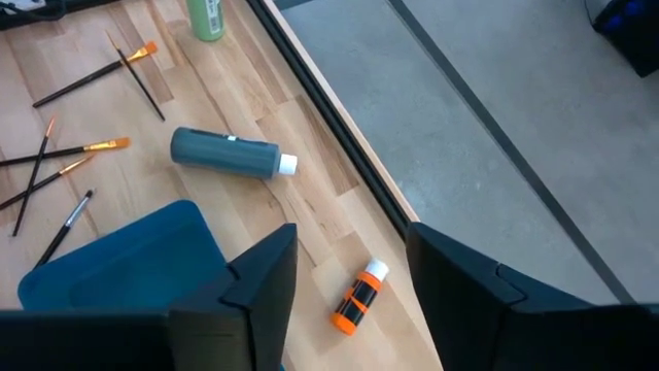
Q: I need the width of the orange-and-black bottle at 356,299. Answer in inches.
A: It measures about 1.3 in.
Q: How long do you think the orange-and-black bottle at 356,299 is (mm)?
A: Roughly 99 mm.
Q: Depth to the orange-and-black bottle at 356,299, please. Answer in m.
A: I'd say 0.419 m.
